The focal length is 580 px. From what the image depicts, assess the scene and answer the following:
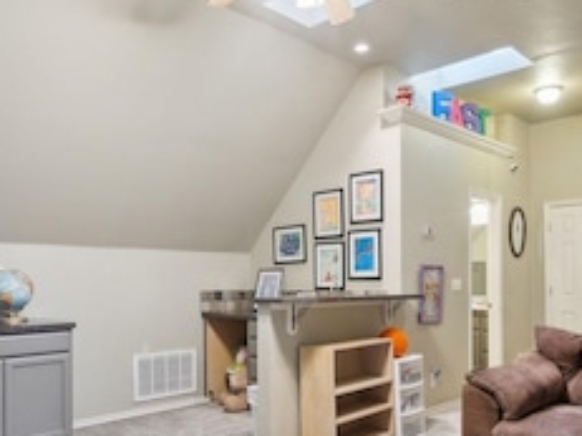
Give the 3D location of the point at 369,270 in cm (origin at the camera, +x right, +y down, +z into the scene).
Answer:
(70, 51, 509)

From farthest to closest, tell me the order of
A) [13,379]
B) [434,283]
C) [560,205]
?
[560,205] > [434,283] > [13,379]

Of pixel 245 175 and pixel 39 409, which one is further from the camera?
pixel 245 175

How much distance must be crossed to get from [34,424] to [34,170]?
5.91 feet

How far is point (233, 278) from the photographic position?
6.16m

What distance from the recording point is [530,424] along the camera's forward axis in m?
2.87

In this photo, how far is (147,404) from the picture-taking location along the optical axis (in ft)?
17.0

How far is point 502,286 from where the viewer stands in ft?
20.7

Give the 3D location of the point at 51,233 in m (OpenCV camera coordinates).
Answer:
(-1.93, 0.17, 4.76)

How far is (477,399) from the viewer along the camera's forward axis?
307 centimetres

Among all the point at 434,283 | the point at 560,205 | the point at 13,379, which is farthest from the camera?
the point at 560,205

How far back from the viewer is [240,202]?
18.8 ft

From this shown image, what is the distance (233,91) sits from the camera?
15.8 ft

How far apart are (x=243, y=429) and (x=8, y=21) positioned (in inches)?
126

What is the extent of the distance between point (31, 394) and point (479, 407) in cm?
293

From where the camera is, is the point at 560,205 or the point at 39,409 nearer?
the point at 39,409

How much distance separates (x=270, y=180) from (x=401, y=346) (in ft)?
7.06

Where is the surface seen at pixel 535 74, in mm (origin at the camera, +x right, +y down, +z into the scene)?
(2254, -1259, 5449)

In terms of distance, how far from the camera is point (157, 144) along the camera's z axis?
15.7 ft

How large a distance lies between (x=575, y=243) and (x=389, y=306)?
9.98ft

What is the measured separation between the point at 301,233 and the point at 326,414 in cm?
243

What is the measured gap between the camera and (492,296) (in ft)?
20.7
